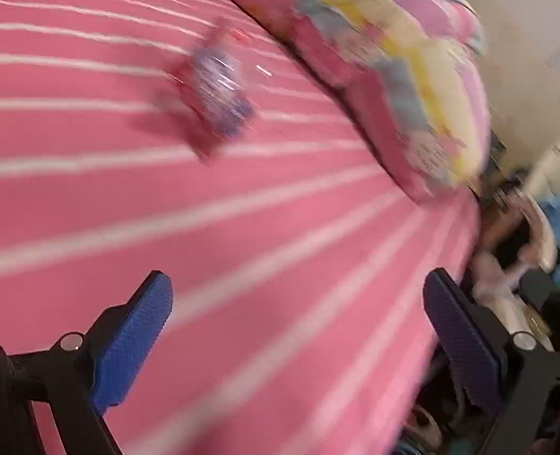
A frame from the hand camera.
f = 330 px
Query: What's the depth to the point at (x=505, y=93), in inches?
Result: 53.2 in.
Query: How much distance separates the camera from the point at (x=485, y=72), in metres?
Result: 1.381 m.
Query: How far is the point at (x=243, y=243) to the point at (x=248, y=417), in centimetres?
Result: 14.8 cm.
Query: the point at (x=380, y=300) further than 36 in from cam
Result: No.
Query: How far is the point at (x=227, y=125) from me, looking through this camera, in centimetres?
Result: 30.9 cm.
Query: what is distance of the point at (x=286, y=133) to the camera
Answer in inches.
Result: 18.4 in.
